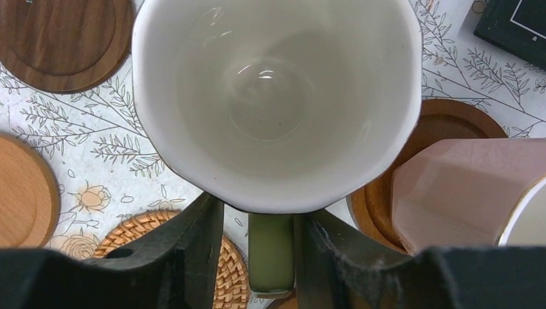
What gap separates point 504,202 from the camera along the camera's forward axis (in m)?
0.109

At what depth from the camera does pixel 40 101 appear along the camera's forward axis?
0.205m

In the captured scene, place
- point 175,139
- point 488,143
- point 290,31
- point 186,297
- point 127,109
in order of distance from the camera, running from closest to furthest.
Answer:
point 186,297
point 175,139
point 290,31
point 488,143
point 127,109

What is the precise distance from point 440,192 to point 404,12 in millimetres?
85

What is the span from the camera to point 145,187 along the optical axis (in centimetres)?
21.5

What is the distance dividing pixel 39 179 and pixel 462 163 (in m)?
0.234

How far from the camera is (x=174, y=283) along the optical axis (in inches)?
2.52

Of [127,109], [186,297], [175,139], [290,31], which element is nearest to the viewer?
[186,297]

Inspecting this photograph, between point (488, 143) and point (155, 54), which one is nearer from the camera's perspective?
point (155, 54)

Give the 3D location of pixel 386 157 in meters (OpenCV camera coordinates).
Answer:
(0.031, 0.001, 0.095)

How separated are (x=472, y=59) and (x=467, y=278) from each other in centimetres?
23.2

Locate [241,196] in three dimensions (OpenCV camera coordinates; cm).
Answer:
(-0.9, 1.2, 9.6)

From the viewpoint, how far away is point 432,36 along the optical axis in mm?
219

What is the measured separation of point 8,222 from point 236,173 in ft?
0.628

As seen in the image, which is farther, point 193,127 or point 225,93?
point 225,93

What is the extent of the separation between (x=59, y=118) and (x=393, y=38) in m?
0.204

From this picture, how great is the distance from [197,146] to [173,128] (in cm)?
1.0

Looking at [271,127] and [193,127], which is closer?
[193,127]

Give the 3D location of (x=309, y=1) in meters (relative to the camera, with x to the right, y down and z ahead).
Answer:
(0.012, -0.049, 0.106)

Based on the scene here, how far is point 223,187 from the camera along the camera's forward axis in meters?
0.096

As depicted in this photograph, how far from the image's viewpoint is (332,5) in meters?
0.105

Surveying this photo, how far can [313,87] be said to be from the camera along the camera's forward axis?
12.8 centimetres

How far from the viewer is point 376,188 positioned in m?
0.218
